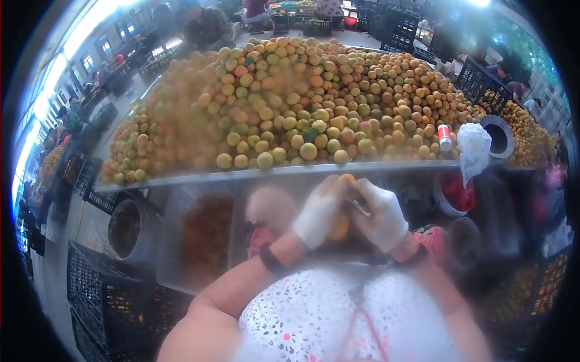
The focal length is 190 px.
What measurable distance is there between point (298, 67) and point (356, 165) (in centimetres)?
47.3

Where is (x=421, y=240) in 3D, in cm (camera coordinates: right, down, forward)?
(33.4, 15.1, 39.9)

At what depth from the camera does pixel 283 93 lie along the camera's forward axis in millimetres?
663

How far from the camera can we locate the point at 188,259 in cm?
76.2

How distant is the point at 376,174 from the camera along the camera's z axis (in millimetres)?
774

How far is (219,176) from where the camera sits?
0.58 meters

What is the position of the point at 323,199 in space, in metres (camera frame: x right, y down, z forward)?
(0.041, 0.023, 0.274)

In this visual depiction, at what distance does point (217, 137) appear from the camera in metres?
0.57

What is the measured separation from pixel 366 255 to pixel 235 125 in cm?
54.7

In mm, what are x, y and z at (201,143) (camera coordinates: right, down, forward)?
(-331, -142, 578)

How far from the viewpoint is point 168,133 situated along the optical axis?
1.930ft

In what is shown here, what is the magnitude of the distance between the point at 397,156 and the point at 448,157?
0.795 feet

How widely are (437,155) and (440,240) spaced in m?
0.35

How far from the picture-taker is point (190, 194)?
2.812ft

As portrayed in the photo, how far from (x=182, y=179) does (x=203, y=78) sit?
1.292ft

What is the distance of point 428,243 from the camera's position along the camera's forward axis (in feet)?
1.25

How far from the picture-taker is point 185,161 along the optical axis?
579 millimetres
